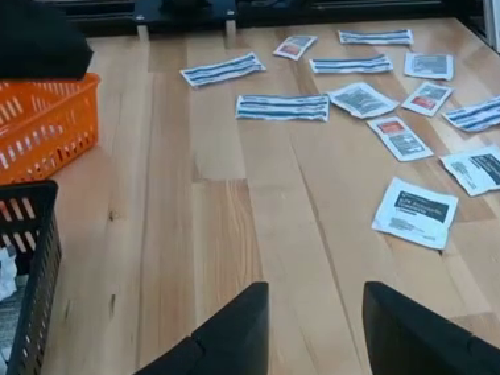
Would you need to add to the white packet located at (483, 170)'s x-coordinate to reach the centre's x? no
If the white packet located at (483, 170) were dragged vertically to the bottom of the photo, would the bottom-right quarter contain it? yes
